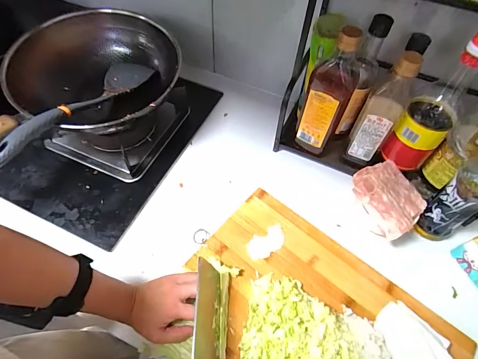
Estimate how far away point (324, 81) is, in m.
0.523
